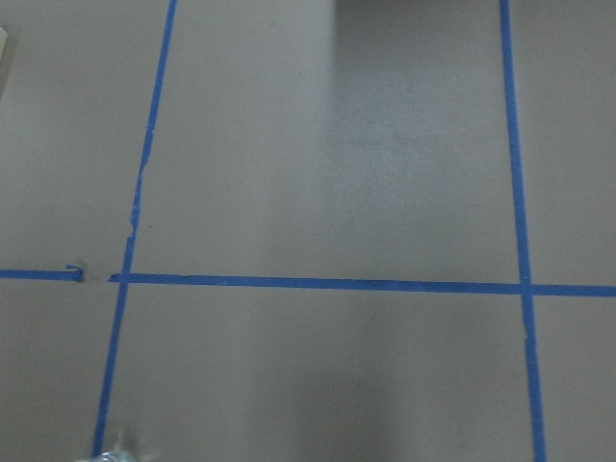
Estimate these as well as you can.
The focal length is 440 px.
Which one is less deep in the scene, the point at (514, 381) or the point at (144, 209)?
point at (514, 381)
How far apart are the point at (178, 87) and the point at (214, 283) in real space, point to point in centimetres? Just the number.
24.4
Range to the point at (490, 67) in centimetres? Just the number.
47.7
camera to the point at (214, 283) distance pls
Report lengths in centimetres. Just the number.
45.9
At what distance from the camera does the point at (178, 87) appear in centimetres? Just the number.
53.1
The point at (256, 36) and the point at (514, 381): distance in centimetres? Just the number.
46.2
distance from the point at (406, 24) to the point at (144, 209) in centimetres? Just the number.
36.1
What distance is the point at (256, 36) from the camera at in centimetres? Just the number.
53.3
